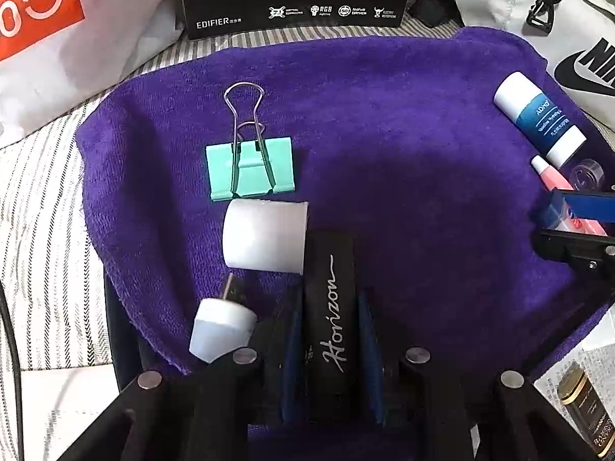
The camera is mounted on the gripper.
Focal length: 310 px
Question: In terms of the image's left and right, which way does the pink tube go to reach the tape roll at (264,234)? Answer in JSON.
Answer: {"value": "left"}

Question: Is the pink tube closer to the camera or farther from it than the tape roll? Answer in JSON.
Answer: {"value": "farther"}

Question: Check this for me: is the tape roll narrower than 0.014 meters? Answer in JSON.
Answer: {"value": false}

